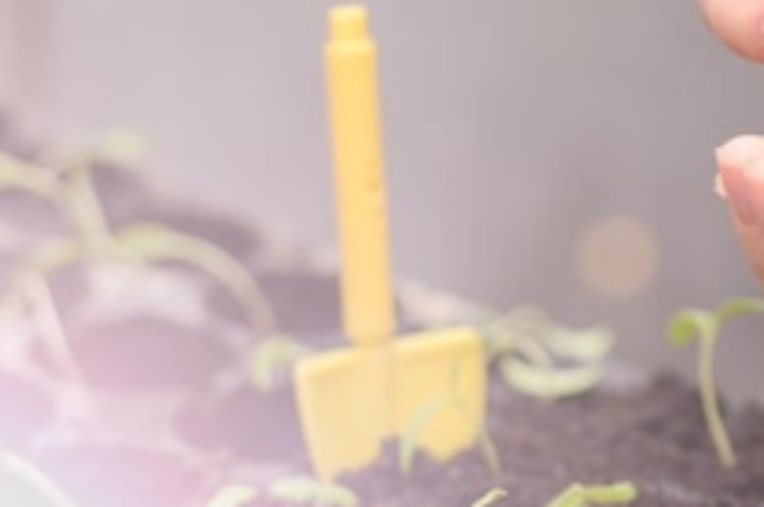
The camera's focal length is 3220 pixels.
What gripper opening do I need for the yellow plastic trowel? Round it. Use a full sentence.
The yellow plastic trowel measures 0.05 m across.
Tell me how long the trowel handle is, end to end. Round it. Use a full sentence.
Taking its longest dimension, the trowel handle measures about 0.09 m.
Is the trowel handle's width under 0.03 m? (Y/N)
Y
